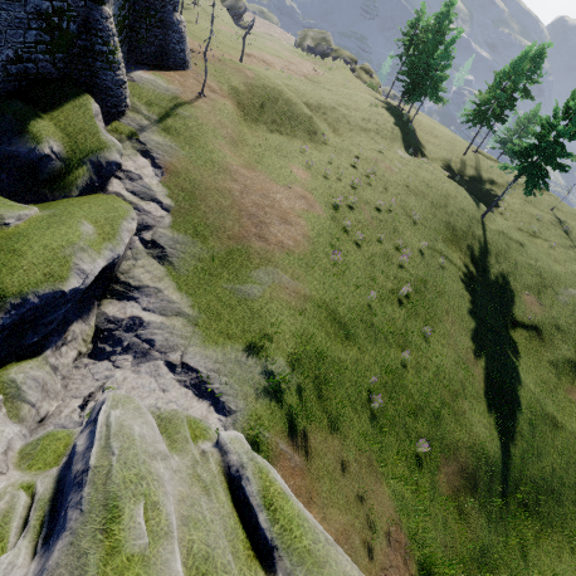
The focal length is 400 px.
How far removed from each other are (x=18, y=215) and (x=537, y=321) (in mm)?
33218

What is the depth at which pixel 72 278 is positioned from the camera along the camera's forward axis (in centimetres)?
1338

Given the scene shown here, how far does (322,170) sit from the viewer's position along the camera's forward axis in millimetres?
29308

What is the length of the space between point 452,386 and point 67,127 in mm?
23913

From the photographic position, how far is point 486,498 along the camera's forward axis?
20285mm

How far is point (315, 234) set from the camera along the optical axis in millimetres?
22139

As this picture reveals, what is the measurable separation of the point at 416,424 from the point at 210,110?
76.0ft

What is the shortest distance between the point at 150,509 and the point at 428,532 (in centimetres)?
1602

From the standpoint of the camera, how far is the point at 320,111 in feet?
126

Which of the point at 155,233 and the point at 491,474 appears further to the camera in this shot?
the point at 491,474

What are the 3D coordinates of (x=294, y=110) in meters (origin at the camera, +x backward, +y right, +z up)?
(-33.22, 0.63, 15.09)

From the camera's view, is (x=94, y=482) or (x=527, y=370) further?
(x=527, y=370)

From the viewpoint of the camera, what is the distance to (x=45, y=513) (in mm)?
6475

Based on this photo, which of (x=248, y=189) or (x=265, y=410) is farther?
(x=248, y=189)

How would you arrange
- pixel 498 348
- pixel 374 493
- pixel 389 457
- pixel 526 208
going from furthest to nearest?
pixel 526 208 > pixel 498 348 > pixel 389 457 > pixel 374 493

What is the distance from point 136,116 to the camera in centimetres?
2325

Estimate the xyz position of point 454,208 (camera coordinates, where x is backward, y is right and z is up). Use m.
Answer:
(-34.87, 14.76, 7.13)

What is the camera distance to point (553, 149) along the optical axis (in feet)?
95.7

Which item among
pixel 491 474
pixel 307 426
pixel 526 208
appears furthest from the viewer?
pixel 526 208

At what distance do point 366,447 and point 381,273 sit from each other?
36.9 feet

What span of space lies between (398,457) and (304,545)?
14095 mm

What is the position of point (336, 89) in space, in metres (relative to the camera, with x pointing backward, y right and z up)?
(-45.02, 5.63, 22.87)

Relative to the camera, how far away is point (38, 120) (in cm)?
1813
